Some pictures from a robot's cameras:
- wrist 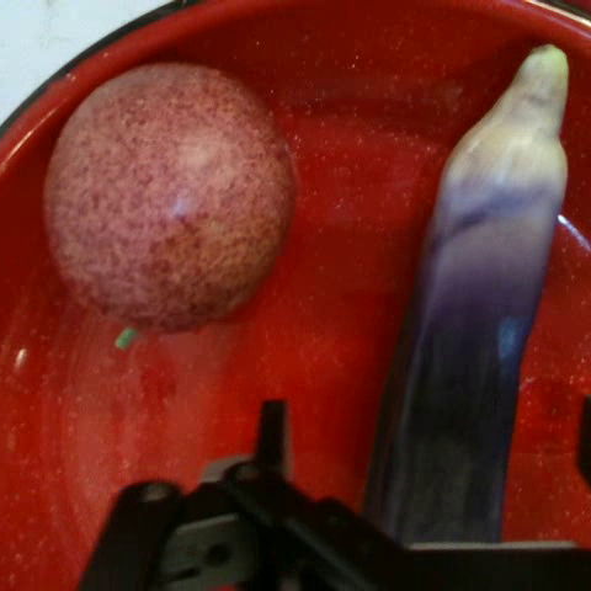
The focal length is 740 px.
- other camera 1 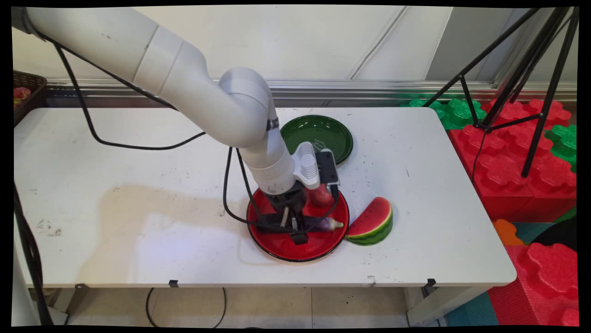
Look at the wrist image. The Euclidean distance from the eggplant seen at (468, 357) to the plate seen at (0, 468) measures 13.8 cm.
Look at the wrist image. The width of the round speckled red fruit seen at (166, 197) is 5.8 cm.
